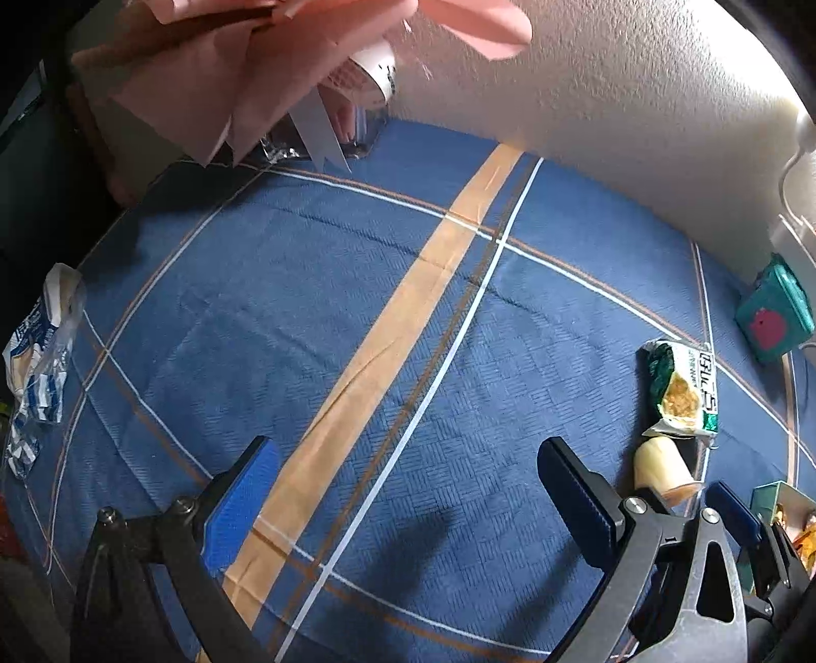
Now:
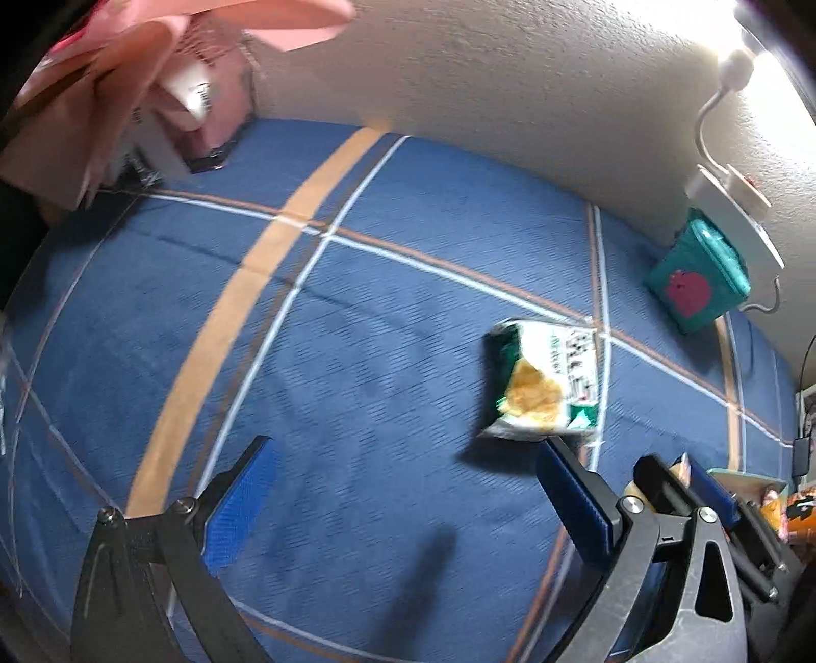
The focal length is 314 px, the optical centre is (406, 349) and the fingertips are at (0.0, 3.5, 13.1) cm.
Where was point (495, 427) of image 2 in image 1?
[657, 427]
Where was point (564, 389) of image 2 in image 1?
[700, 399]
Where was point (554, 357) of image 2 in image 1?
[692, 373]
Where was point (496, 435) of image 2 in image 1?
[659, 434]
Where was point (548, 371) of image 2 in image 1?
[690, 383]
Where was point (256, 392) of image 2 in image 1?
[449, 386]
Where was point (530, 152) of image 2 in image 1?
[646, 188]
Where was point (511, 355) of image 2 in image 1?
[664, 369]
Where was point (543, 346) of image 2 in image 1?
[686, 363]
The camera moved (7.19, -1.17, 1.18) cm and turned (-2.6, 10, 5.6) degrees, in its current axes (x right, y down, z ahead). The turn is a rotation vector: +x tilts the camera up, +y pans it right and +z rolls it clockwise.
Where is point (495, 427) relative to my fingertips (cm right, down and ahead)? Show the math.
Match in image 1: (657, 427)
Lens distortion: too large to triangulate
Depth ~ 13.7 cm
Right of the camera ~ 4.1 cm
Down from the camera ~ 3.5 cm
From the fingertips = (right, down, depth) - fingertips = (4.1, 3.5, 13.7) - (0.0, 3.5, 13.1) = (4.1, 0.0, 0.6) cm
Would the fingertips close on that exact spot? maybe
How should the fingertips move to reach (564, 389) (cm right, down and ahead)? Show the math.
Match in image 1: (700, 399)
Lens distortion: too large to triangulate
Depth ~ 13.5 cm
Right of the camera ~ 7.5 cm
Down from the camera ~ 1.9 cm
From the fingertips = (right, down, depth) - fingertips = (7.5, 1.9, 13.5) - (0.0, 3.5, 13.1) = (7.5, -1.6, 0.4) cm
Would the fingertips close on that exact spot? no
